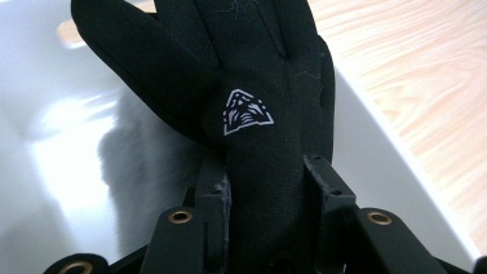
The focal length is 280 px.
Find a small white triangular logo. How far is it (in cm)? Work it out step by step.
Position in the image: (246, 113)
Endpoints: (222, 114), (262, 104)
Apparent size = √((262 - 222)² + (114 - 104)²) = 41 px
Actual size ≈ 1.4 cm
Distance from the camera = focal length · actual size / apparent size = 280 · 1.4 / 41 = 9.6 cm
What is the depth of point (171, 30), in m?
0.102
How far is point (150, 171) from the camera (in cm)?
22.4
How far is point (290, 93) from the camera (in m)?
0.108
